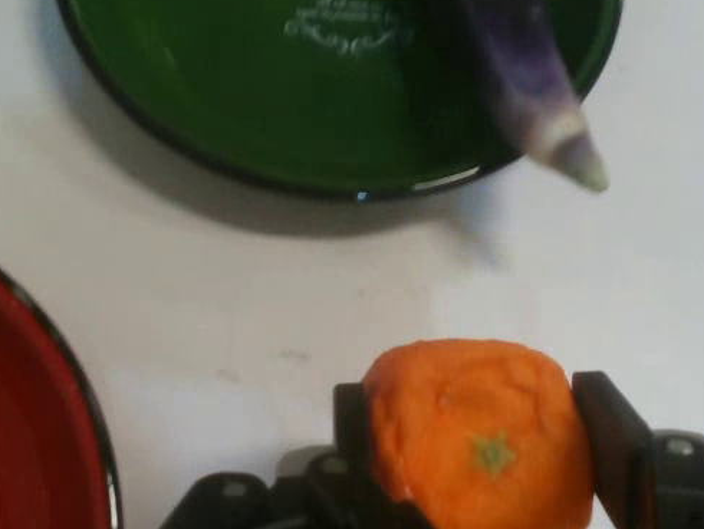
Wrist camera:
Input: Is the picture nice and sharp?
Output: No, it looks rather soft and slightly blurry.
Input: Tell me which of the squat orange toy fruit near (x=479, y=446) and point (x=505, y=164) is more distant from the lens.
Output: point (x=505, y=164)
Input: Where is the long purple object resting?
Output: In the green dish, poking over its rim
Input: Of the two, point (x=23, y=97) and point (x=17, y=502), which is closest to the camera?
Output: point (x=17, y=502)
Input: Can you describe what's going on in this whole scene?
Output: A black gripper holds a squat orange fruit, which looks like a mandarin, above a white surface. A green dish with a dark rim is at the top, with a long purple object sticking out over its edge. Part of a red dish with a dark rim shows at the left.
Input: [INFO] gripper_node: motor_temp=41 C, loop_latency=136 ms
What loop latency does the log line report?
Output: The log line reports a loop latency of 136 ms.
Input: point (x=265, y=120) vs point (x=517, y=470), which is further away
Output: point (x=265, y=120)
